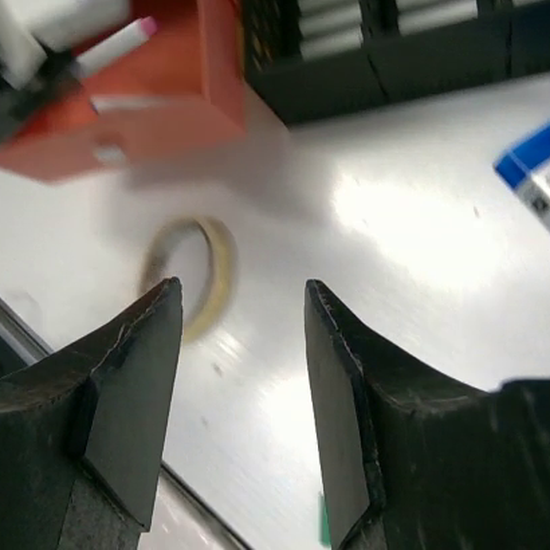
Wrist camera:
When the gripper slides sideways to push the marker at [121, 43], which side of the gripper trails, left or right, from the camera's view?
Answer: right
To nudge the marker at [121, 43] with the gripper, which way should the gripper head, left or right, from the camera's view?
Answer: left
